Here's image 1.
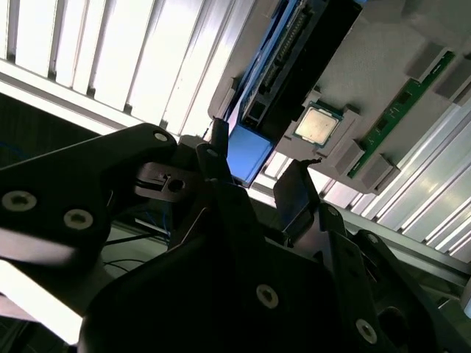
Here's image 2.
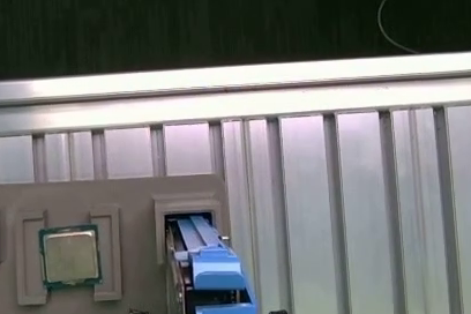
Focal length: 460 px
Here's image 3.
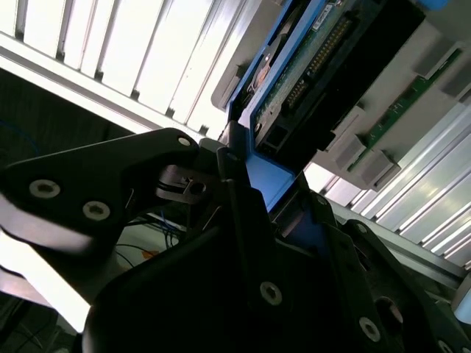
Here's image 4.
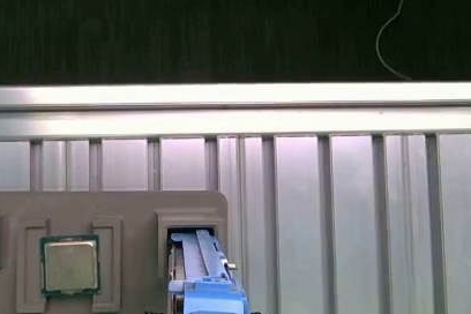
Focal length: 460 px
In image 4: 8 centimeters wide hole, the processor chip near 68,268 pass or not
Yes.
